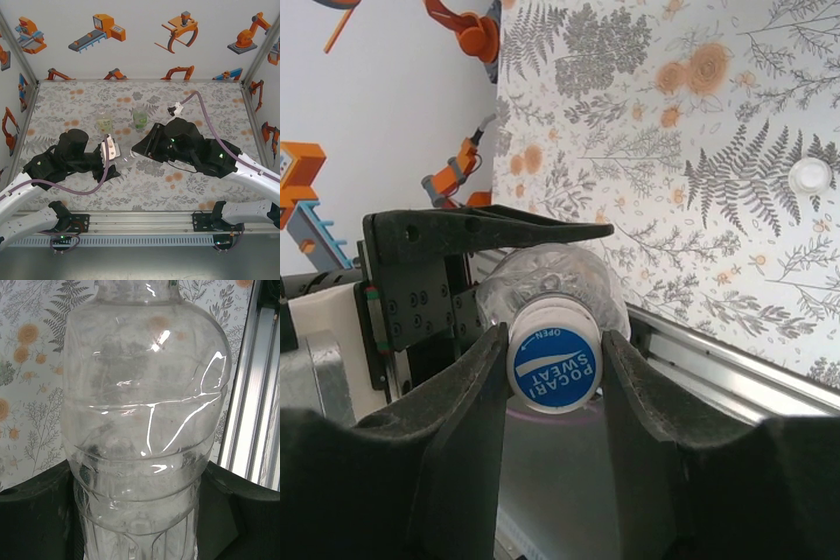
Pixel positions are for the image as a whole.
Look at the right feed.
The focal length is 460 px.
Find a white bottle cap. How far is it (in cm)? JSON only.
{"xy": [553, 369], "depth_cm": 13.6}
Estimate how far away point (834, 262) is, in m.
0.37
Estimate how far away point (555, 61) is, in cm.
59.2
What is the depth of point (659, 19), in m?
0.47
